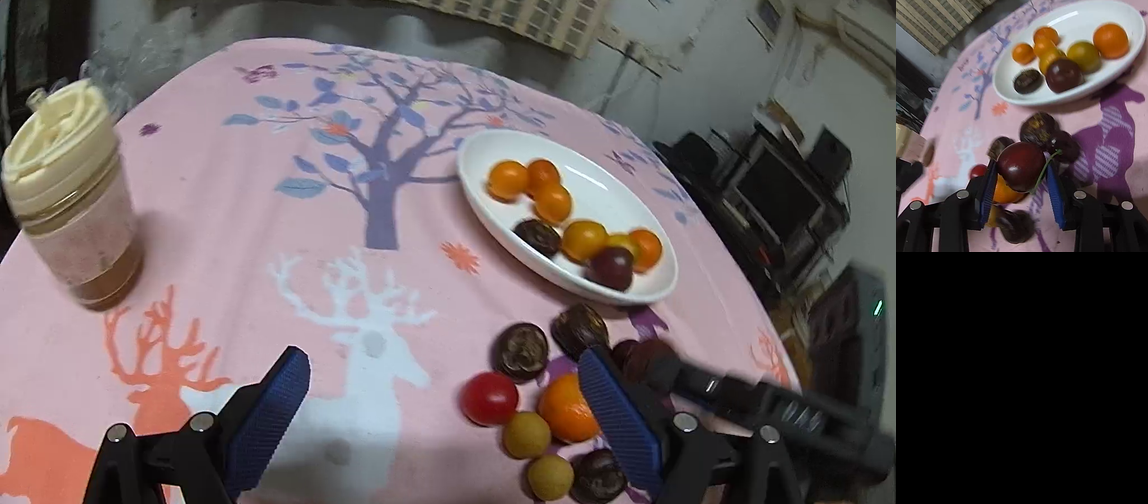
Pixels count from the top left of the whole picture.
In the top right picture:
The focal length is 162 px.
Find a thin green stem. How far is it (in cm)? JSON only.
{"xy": [1044, 170], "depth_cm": 11.5}
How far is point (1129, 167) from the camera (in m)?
0.109
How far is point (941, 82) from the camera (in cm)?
146.2
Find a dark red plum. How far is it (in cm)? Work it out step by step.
Location: (1022, 170)
Edge pixels: (1009, 187), (1030, 142)
Span in the image = √((1030 - 1009)² + (187 - 142)²) = 50 px
True span ≈ 3.7 cm
Depth = focal length · true span / span in the image = 162 · 3.7 / 50 = 12.0 cm
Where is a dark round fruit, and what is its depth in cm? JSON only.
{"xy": [1017, 229], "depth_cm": 12.4}
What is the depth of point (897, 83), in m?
1.281
